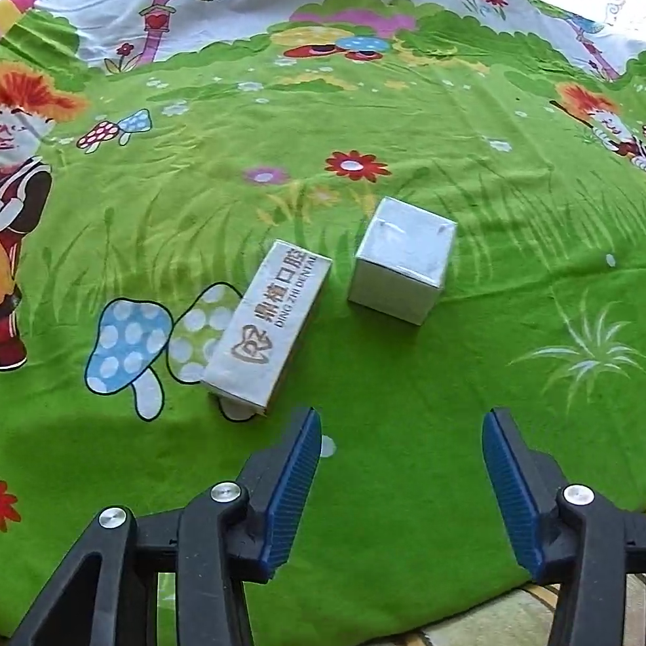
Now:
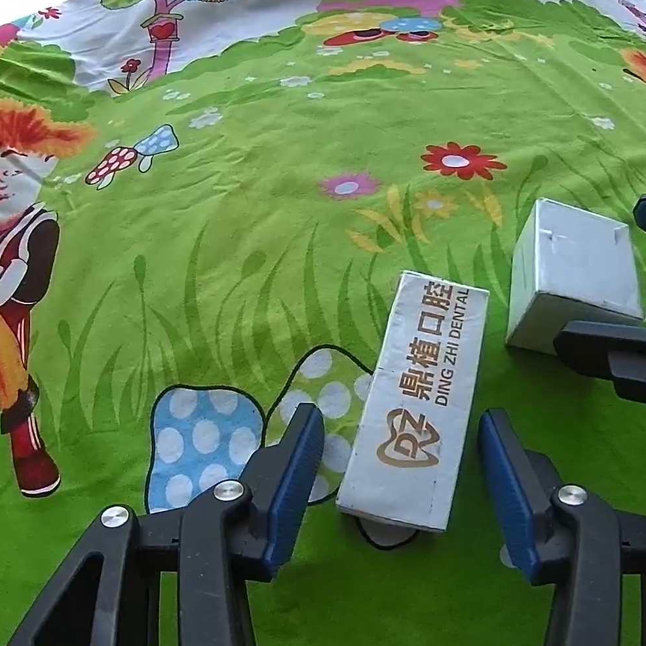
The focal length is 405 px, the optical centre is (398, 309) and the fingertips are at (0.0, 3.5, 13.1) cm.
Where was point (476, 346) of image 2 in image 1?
[312, 294]
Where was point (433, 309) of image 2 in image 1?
[289, 266]
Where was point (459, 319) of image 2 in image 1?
[305, 275]
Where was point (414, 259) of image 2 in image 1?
[296, 233]
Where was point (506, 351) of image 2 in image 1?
[347, 304]
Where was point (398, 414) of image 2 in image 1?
[249, 328]
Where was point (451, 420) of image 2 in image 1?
[282, 337]
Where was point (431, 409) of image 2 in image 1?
[271, 328]
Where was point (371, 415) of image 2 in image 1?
[233, 326]
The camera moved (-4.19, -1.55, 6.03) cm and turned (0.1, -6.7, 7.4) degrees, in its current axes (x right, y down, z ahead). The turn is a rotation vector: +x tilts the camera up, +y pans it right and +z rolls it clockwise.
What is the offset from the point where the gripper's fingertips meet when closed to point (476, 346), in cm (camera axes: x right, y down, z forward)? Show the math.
Match in image 1: (312, 294)
Lens distortion: small
Corrected for the turn = (312, 294) rotated by (-0.1, 6.7, -7.4) degrees = (359, 303)
Parallax in x = 359 − 476 = -117 px
Pixels from centre = 359 − 398 = -39 px
Depth = (focal length × move right − pixels from centre × move ahead) / parallax = (405 × (-4.19) − (-39) × 6.03) / (-117) = (-1696.95 − (-235.17)) / (-117) = -1461.78 / (-117) = 12.5 cm
Right of the camera = (x − centre x) × depth / focal length = (476 − 398) × 12.5 / 405 = 2.4 cm
Down from the camera = (y − centre y) × depth / focal length = (346 − 309) × 12.5 / 405 = 1.1 cm
Offset = (right, down, depth) − fingertips = (2.4, 1.1, 12.5) − (0.0, 3.5, 13.1) = (2.4, -2.4, -0.6) cm
Is that point where the fingertips would close? no
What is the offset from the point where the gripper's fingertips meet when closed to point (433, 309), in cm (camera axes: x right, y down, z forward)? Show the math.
Match in image 1: (289, 266)
Lens distortion: small
Corrected for the turn = (289, 266) rotated by (-0.1, 6.7, -7.4) degrees = (334, 279)
Parallax in x = 334 − 433 = -99 px
Pixels from centre = 334 − 398 = -64 px
Depth = (focal length × move right − pixels from centre × move ahead) / parallax = (405 × (-4.19) − (-64) × 6.03) / (-99) = (-1696.95 − (-385.92)) / (-99) = -1311.03 / (-99) = 13.2 cm
Right of the camera = (x − centre x) × depth / focal length = (433 − 398) × 13.2 / 405 = 1.1 cm
Down from the camera = (y − centre y) × depth / focal length = (309 − 309) × 13.2 / 405 = 0.0 cm
Offset = (right, down, depth) − fingertips = (1.1, 0.0, 13.2) − (0.0, 3.5, 13.1) = (1.1, -3.5, 0.1) cm
Is that point where the fingertips would close? no
